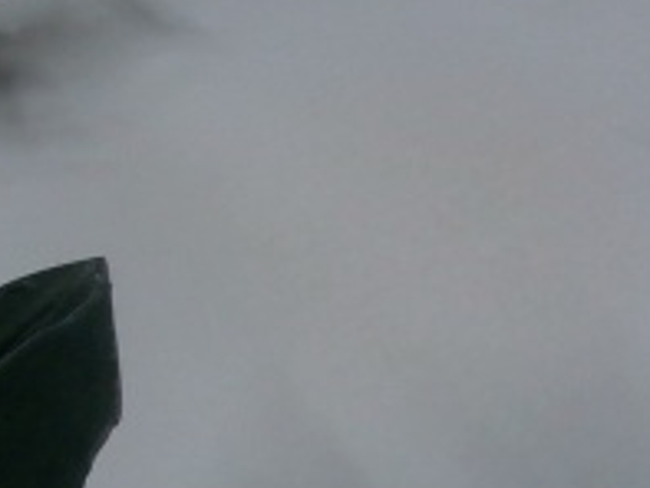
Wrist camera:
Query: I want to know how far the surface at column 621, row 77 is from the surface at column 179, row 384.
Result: 7.7 in
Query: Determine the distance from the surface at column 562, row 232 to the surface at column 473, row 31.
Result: 5.9 in
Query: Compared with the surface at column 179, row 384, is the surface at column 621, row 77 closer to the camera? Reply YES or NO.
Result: NO
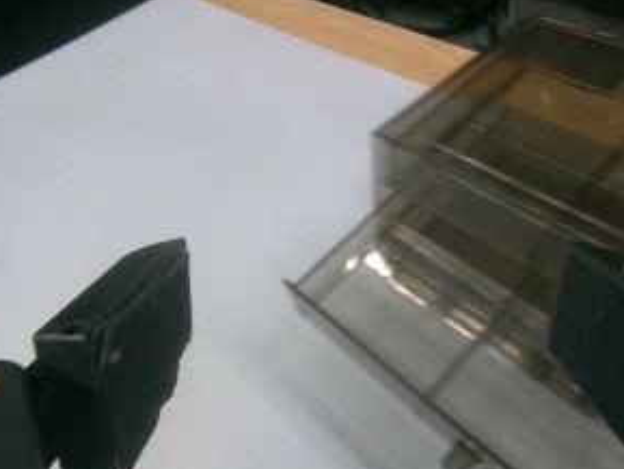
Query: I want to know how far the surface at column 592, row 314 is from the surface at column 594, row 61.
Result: 8.7 in
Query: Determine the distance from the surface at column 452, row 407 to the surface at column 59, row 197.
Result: 12.7 in
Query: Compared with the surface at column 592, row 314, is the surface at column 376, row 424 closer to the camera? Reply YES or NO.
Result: NO
